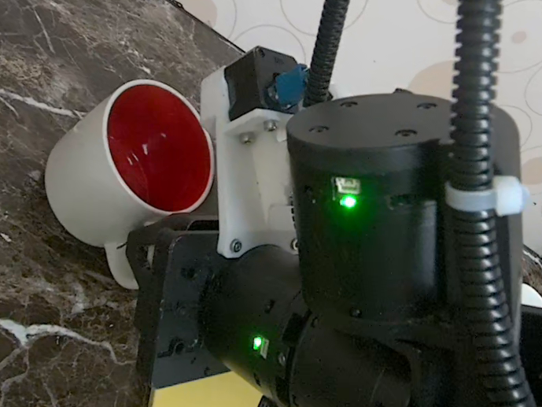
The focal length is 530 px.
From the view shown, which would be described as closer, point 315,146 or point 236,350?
point 315,146

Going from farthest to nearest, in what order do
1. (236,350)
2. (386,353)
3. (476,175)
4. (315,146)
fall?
(236,350) > (386,353) > (315,146) > (476,175)

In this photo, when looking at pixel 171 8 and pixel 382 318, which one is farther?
pixel 171 8

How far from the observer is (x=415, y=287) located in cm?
16.1

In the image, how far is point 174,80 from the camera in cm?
50.6

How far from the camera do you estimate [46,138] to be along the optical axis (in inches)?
15.05

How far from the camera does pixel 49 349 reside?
1.056 feet

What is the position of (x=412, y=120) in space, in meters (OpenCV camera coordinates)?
(0.043, -0.024, 0.162)

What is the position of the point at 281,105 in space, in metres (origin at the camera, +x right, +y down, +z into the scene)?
(0.004, -0.044, 0.247)

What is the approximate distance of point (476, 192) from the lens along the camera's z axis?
136 mm

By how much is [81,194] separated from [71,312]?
0.074m

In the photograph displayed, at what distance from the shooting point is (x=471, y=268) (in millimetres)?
142

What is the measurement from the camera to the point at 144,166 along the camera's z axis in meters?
0.377

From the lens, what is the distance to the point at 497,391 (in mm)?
144

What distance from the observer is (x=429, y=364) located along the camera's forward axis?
0.559ft

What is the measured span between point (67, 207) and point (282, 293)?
0.176 metres

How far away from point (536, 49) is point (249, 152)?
0.553 metres

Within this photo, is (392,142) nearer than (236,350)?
Yes

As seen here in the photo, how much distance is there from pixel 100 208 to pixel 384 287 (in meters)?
0.208

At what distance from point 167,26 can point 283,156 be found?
344 mm

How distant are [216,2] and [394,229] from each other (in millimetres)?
522

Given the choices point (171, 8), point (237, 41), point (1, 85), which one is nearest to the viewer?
point (1, 85)

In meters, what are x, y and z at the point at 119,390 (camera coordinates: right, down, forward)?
(-0.095, 0.107, 0.340)
